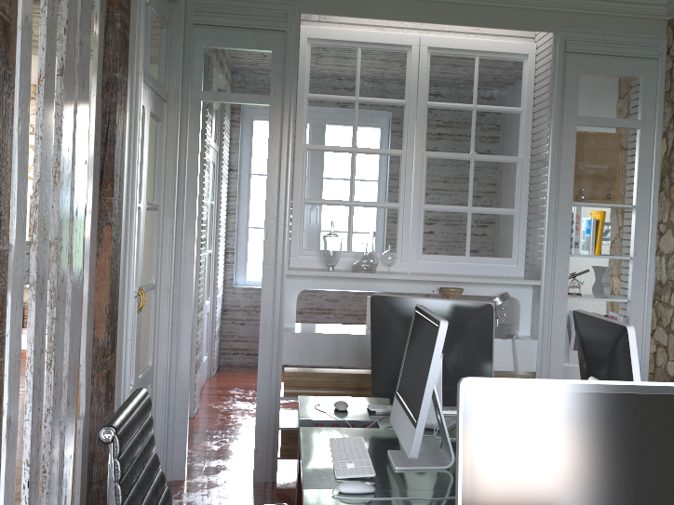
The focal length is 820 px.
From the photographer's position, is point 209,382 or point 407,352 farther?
point 209,382

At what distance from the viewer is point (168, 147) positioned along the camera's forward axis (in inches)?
177

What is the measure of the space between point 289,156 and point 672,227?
2.22 metres

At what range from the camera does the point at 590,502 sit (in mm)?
1454

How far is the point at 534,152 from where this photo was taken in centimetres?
501

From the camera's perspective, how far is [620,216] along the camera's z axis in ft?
17.5

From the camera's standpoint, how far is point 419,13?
4.68m

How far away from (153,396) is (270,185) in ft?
4.31

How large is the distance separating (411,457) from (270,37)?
2940 millimetres

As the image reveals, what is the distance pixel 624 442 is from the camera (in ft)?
4.83

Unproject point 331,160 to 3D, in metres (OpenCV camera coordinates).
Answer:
(-0.03, -0.56, 5.04)

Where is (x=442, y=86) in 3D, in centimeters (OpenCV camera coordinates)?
(65, -103, 507)

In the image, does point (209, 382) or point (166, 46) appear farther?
point (209, 382)

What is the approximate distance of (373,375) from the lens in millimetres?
3250

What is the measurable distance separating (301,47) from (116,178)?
2205 mm

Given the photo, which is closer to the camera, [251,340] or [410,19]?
[410,19]

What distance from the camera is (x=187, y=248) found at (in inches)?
183

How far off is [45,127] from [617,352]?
5.92 feet

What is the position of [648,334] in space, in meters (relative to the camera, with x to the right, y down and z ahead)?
(1.85, 0.49, 4.81)

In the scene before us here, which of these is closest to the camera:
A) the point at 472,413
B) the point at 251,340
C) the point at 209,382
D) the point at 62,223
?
the point at 472,413

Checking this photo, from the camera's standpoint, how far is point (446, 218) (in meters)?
5.10

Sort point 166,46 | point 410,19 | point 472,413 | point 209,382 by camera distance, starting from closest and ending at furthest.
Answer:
point 472,413
point 166,46
point 410,19
point 209,382

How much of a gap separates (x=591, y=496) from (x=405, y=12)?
3700 millimetres
